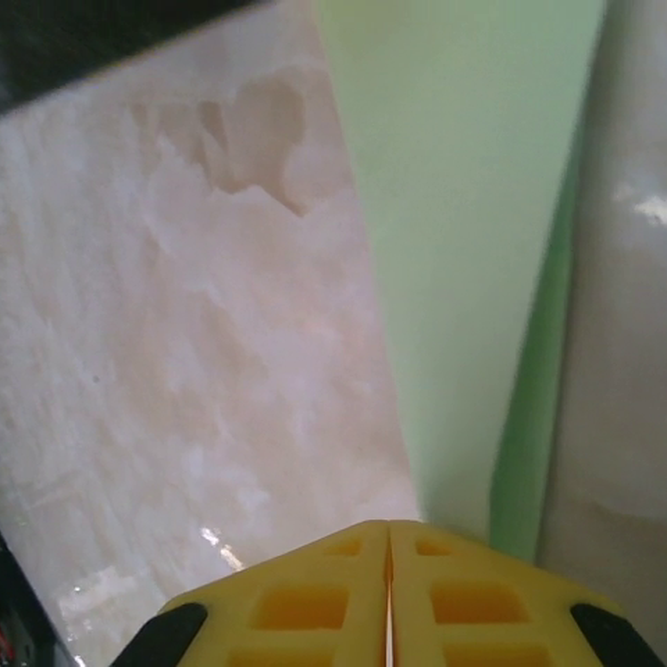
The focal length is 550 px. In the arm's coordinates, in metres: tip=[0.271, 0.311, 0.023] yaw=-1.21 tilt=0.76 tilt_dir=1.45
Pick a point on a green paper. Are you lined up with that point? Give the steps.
Green paper: pixel (460, 93)
Going straight down, the gripper lands at: (436, 519)
Gap right in the picture ≈ 0.015 m
Gap up in the picture ≈ 0.070 m
Picture right, in the arm's axes = (cos(yaw), sin(yaw)) = (cos(-1.21), sin(-1.21)) = (0.353, -0.936)
Picture up, in the arm's axes = (-sin(yaw), cos(yaw)) = (0.936, 0.353)
Move = gap right × picture right + gap up × picture up = 0.015 × (0.353, -0.936) + 0.070 × (0.936, 0.353) = (0.071, 0.011) m
Goal = tip + move = (0.271, 0.311) + (0.071, 0.011) = (0.342, 0.322) m
Distance to move = √(0.071² + 0.011²) = 0.072 m
Lined up (within 0.02 m)? 0.072 ≥ 0.02, so no
